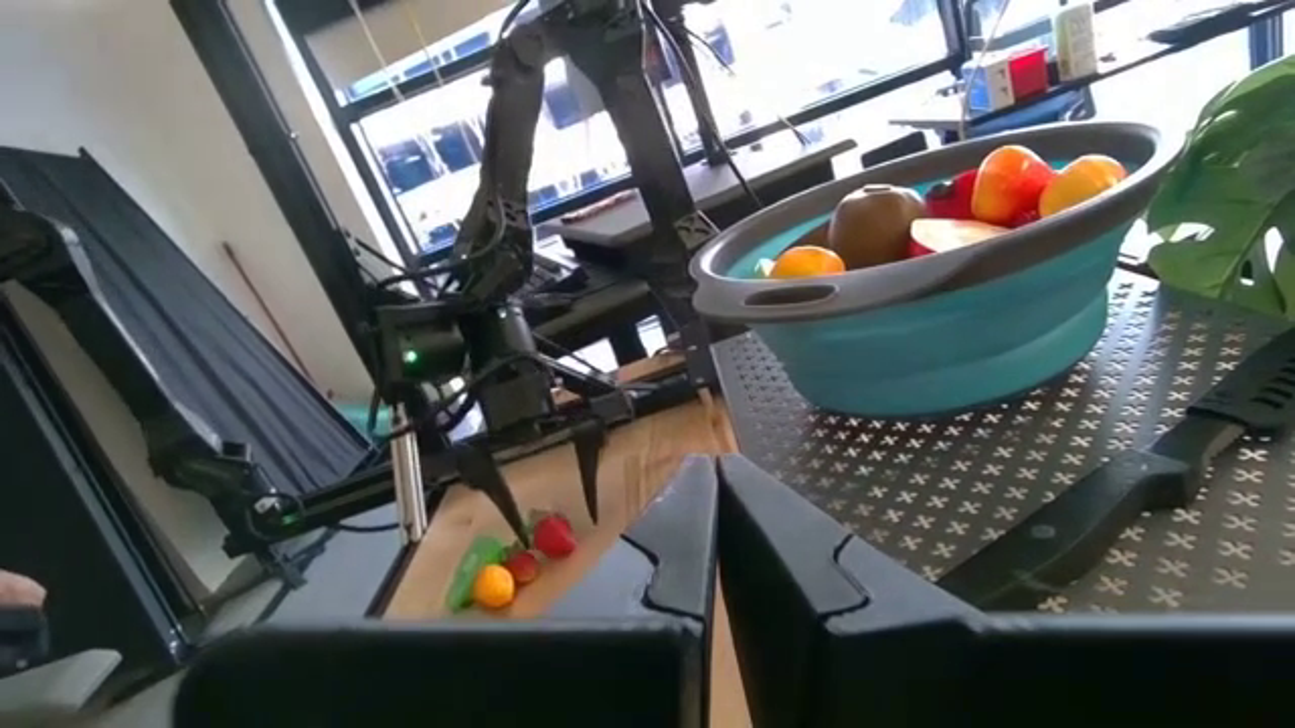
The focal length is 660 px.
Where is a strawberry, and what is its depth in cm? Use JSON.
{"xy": [555, 538], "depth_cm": 52.3}
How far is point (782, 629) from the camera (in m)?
0.069
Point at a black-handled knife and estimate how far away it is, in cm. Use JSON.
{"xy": [1059, 542], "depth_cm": 17.5}
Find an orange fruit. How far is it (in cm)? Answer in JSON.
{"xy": [806, 261], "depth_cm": 24.2}
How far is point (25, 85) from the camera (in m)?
2.444
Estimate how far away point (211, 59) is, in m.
0.569
